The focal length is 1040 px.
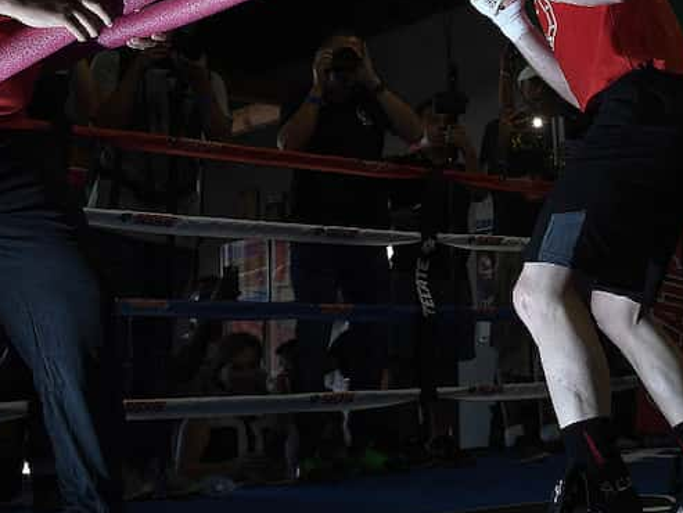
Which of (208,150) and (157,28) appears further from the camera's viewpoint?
(208,150)

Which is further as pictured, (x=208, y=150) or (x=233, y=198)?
(x=233, y=198)

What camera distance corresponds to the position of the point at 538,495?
3.04 meters

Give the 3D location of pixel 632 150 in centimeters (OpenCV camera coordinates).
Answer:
(52, -19, 183)

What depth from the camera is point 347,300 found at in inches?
158

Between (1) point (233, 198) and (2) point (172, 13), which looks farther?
(1) point (233, 198)

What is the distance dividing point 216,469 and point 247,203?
6.44m

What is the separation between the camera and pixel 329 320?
3653 mm

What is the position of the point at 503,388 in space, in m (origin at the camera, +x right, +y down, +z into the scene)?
(0.60, 0.49, 3.83)

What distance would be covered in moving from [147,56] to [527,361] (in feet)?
8.41

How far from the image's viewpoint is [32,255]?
1.75 meters

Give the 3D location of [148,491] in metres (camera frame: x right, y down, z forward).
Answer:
(-0.59, 0.72, 3.26)

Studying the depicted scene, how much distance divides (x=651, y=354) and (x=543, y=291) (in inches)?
12.2

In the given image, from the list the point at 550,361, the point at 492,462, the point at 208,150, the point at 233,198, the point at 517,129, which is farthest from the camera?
the point at 233,198

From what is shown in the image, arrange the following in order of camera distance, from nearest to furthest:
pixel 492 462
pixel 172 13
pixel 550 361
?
pixel 172 13 → pixel 550 361 → pixel 492 462

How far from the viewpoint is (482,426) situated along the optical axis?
8.26 metres

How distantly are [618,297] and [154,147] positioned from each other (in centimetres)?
174

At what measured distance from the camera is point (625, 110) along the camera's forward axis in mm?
1849

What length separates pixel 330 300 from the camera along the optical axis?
394cm

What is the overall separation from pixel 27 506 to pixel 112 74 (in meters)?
1.57

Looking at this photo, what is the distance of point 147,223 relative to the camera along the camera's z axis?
3.19 meters

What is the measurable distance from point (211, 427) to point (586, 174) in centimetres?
272

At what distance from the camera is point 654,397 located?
200cm
